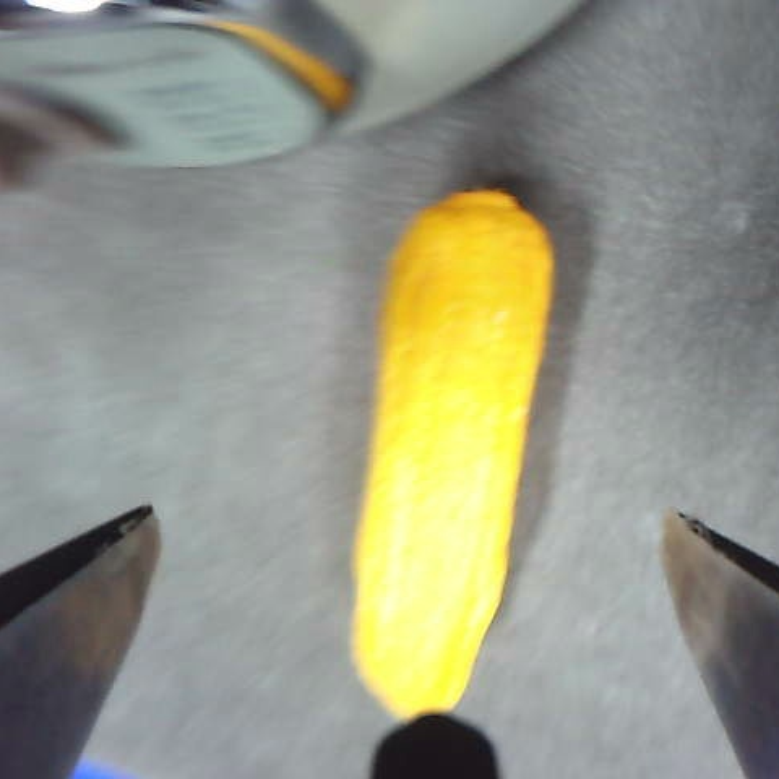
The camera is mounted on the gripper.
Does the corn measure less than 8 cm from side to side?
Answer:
Yes.
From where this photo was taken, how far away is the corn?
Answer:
About 17.5 cm.
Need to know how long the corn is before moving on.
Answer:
About 13.5 cm.
